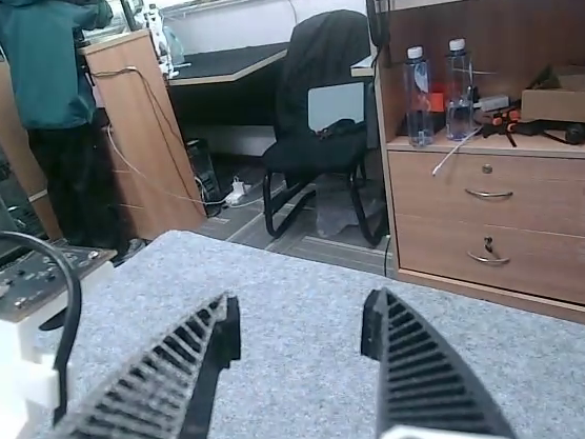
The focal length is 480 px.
the point at <523, 279> depth estimate	1160mm
the point at <493, 153> or the point at <115, 435> farther away	the point at <493, 153>
depth to the point at <287, 242>	1842mm
